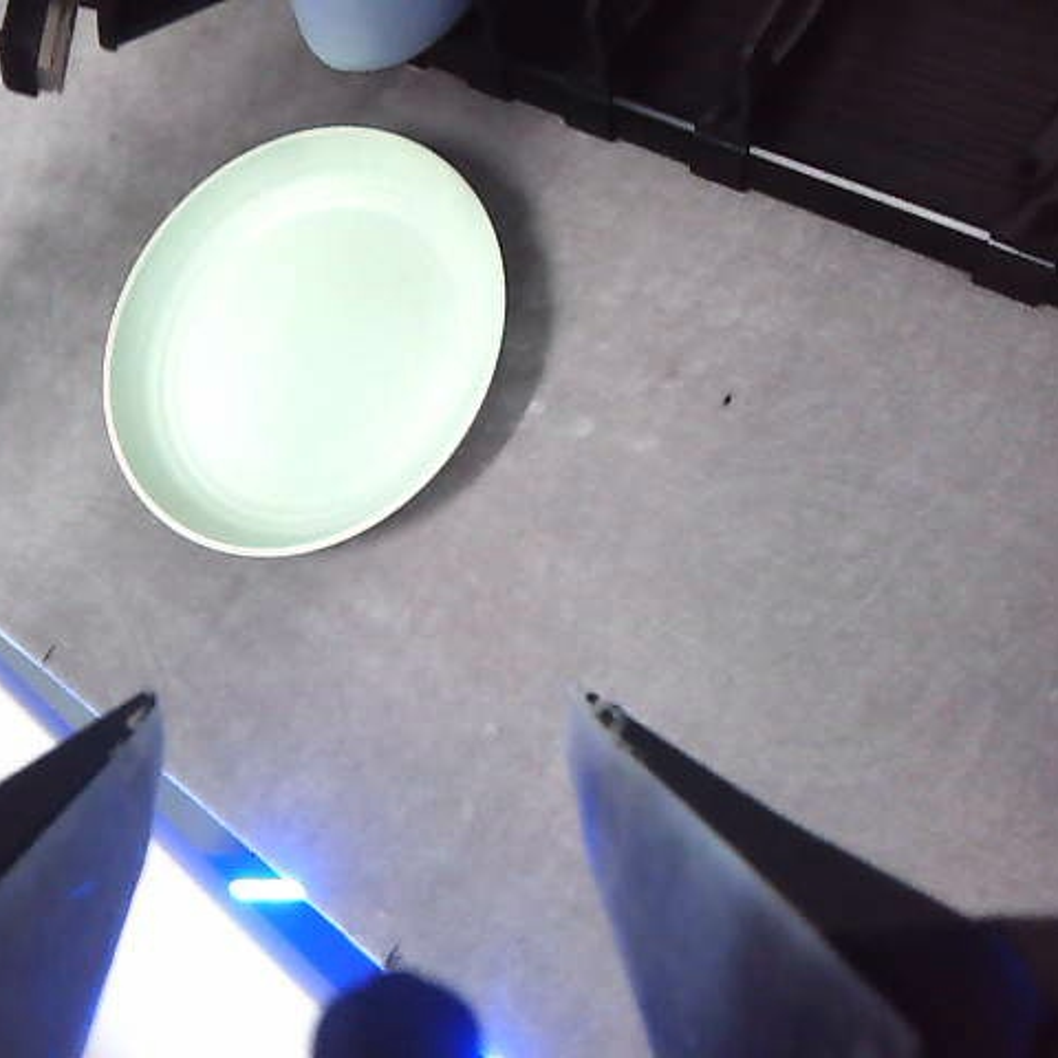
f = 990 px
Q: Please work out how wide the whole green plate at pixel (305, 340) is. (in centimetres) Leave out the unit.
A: 20
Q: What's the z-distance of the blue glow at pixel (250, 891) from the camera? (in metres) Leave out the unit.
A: 0.41
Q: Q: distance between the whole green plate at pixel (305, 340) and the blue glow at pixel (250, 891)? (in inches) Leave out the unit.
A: 10
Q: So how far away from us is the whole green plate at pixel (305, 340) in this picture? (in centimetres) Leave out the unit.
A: 46
